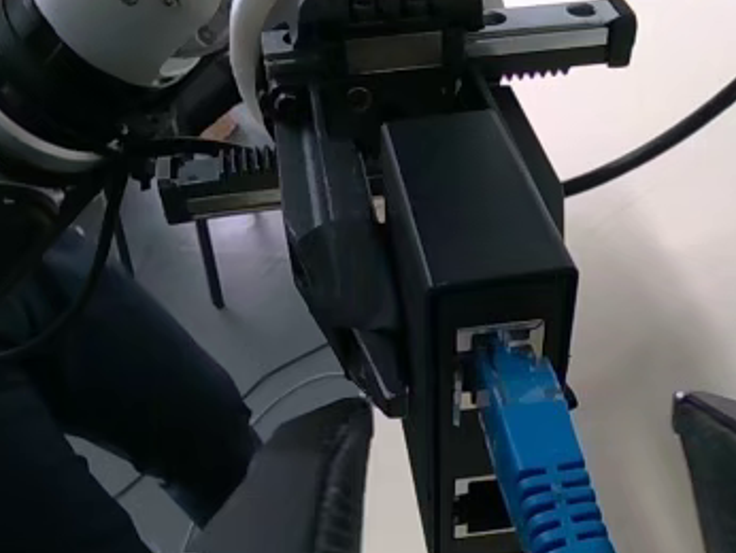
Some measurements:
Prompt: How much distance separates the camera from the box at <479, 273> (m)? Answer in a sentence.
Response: The camera sees the box at <479, 273> at a depth of 0.107 m.

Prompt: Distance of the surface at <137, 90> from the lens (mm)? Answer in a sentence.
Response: The distance between the lens and the surface at <137, 90> is 275 mm.

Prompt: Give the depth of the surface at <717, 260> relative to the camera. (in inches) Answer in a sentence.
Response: Looking through the camera, the surface at <717, 260> is about 11.4 in away.

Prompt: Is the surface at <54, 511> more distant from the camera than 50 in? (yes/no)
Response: no

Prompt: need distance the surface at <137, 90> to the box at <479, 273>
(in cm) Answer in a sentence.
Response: The vector from the surface at <137, 90> to the box at <479, 273> has a length of 19.7 cm.

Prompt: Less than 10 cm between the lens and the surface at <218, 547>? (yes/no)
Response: yes

